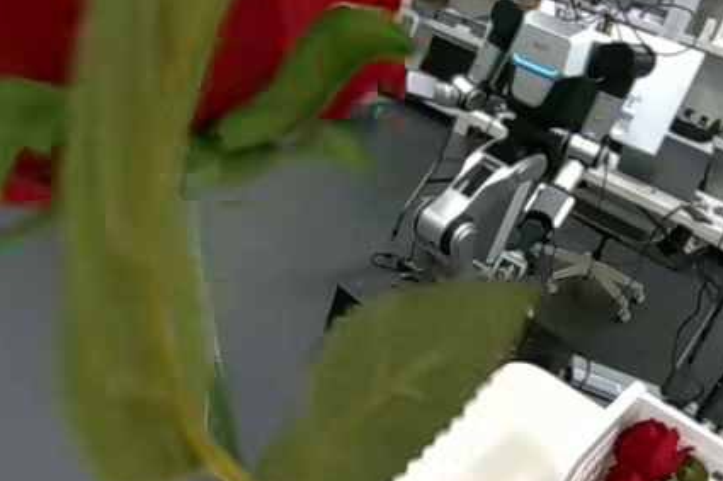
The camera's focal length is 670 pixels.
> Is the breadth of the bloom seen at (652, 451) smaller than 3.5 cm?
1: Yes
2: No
2
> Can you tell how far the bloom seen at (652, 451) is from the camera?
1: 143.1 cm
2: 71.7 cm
2
